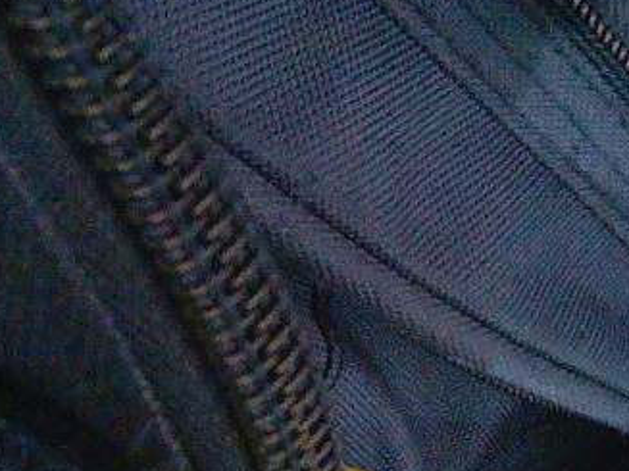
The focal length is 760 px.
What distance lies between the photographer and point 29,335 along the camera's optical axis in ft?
0.20

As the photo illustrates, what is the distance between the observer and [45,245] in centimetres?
5.8

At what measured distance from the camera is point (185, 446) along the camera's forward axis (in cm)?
6.1

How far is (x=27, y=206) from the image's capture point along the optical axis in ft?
0.18

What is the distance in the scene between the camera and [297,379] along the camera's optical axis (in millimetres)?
58

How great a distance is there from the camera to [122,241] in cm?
5.6

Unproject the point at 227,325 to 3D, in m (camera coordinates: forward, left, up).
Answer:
(0.056, 0.006, -0.007)

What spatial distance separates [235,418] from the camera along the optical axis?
0.192ft

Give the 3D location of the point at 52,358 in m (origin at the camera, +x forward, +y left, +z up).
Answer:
(0.062, 0.022, -0.010)

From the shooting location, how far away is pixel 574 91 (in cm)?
11.9

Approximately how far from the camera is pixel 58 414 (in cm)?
6.4

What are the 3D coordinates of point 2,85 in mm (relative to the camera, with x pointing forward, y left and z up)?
(52, 22, 11)
